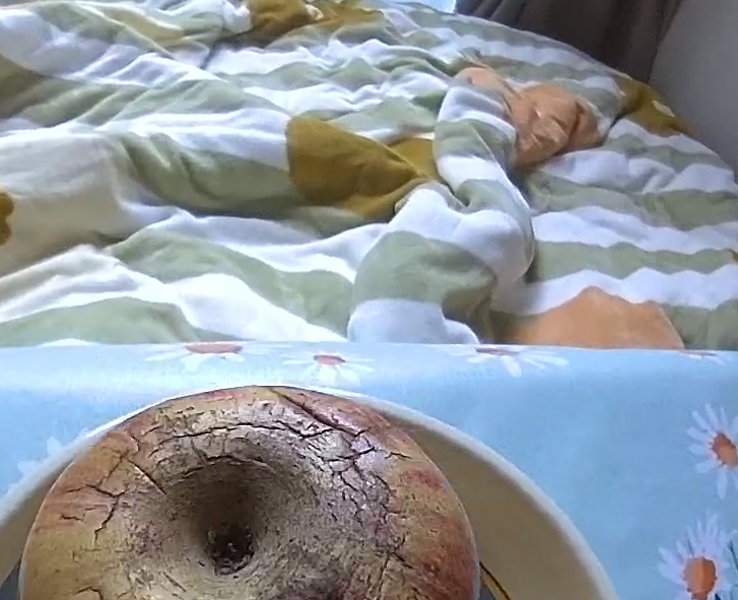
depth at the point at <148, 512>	8 centimeters.
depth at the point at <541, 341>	52 centimeters.
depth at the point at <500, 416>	25 centimeters.
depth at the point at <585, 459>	24 centimeters.
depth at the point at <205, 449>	8 centimeters.
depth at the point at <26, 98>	62 centimeters.
